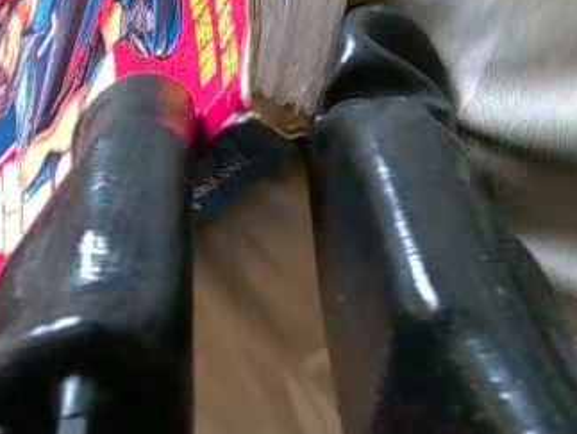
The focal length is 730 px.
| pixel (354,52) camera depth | 8.3 cm |
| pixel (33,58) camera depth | 17.6 cm |
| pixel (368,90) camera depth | 8.2 cm |
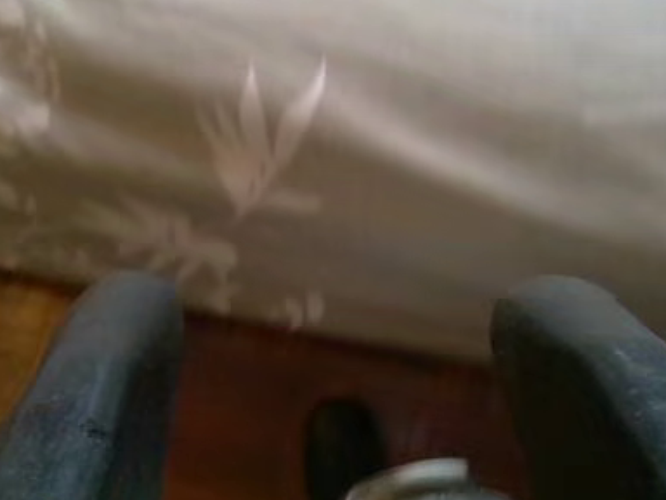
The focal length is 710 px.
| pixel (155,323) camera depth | 8.5 cm |
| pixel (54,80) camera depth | 25.8 cm |
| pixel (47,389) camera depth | 6.5 cm |
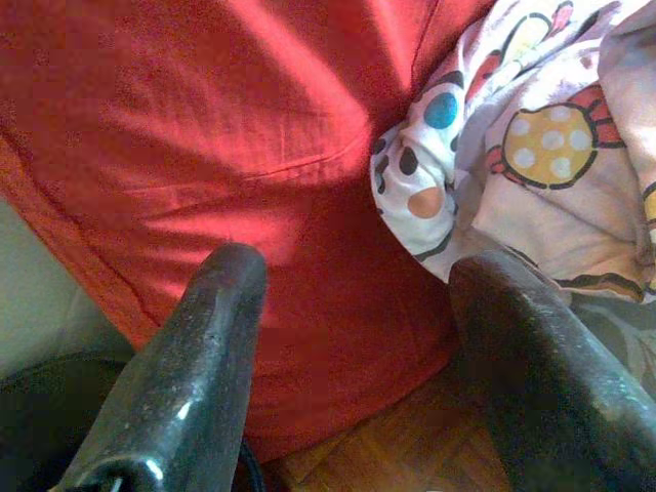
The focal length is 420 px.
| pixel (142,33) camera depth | 15.8 cm |
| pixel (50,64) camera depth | 15.6 cm |
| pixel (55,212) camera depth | 21.8 cm |
